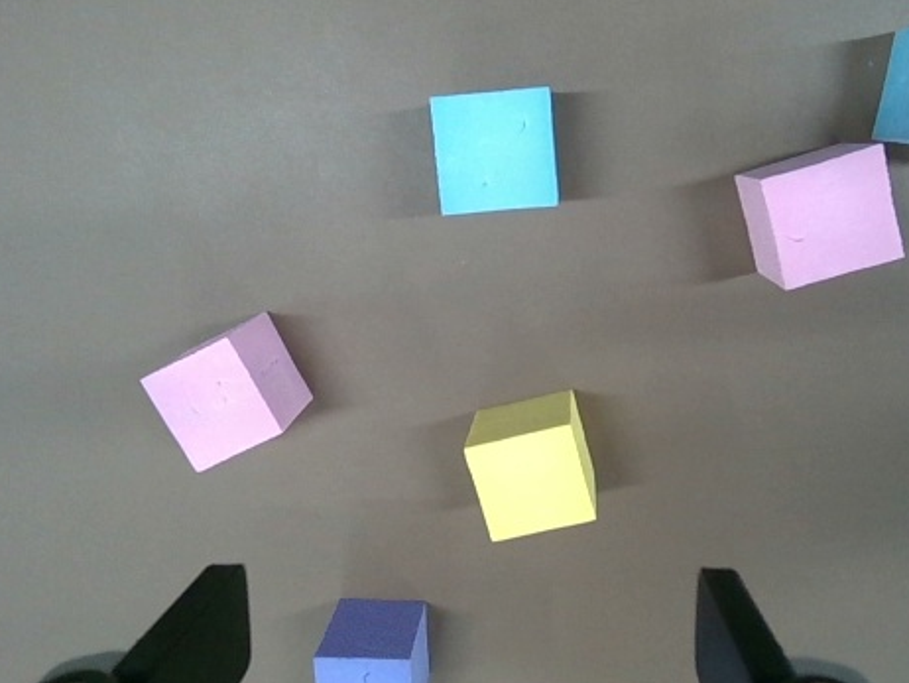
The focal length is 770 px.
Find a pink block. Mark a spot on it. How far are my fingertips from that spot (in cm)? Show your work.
Where the fingertips would meet: at (471, 611), depth ~ 16.4 cm
Pink block: at (231, 394), depth ~ 42.8 cm
Forward = object depth - fingertip depth = 42.8 - 16.4 = 26.4 cm
Right of the fingertips ~ -15.2 cm
Down from the fingertips ~ -2.2 cm
Total distance = sqrt(forward**2 + right**2 + down**2) = sqrt(26.4**2 + (-15.2)**2 + (-2.2)**2) = 30.5 cm
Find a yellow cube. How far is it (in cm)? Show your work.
Pixel: (528, 461)
Edge pixels: (515, 402), (544, 531)
Size in pixels = sqrt((544 - 515)**2 + (531 - 402)**2) = 132 px
Actual size ~ 7.9 cm
Distance from the camera = focal length * actual size / size in pixels = 770 * 7.9 / 132 = 46.1 cm
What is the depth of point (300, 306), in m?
0.474
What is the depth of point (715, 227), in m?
0.448
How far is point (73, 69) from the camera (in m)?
0.444
